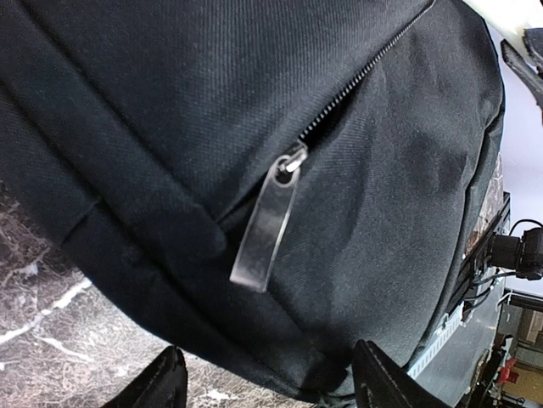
Depth to the spot at (305,36), please. (in cm) 7.1 centimeters or so.
Depth to the spot at (472,379), please. (in cm) Its depth is about 56.2 centimeters.
Could you estimate how far the spot at (512,173) is from the camera, in cm? I'd say 52.0 centimeters.
Tell me how far into the scene the spot at (231,377) sits, measured from the camera. (in cm) Around 18.5 centimeters.
Now find how far the spot at (512,173) is from the spot at (378,388). (in cm) Looks like 73.0 centimeters.
